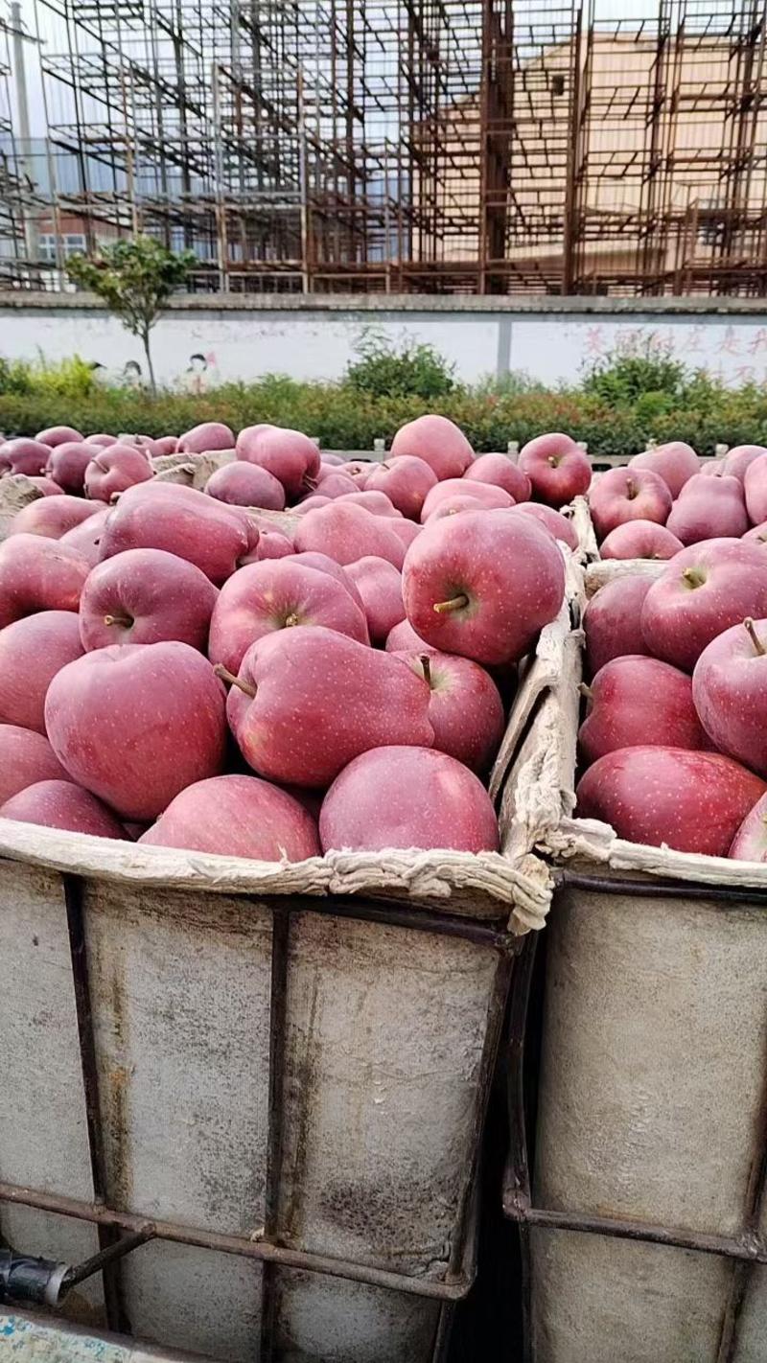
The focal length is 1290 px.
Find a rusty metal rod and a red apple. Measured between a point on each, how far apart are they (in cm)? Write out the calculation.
Rusty metal rod: at (106, 1257), depth ≈ 60.0 cm
Red apple: at (322, 704), depth ≈ 61.7 cm
Gap in the image plane ≈ 27.6 cm
Depth gap = 61.7 - 60.0 = 1.7 cm
Distance = sqrt(gap in the image plane^2 + depth gap^2) = sqrt(27.6^2 + 1.7^2) = 27.7 cm
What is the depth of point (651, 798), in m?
0.618
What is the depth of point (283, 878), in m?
0.567
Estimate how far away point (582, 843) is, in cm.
57.5
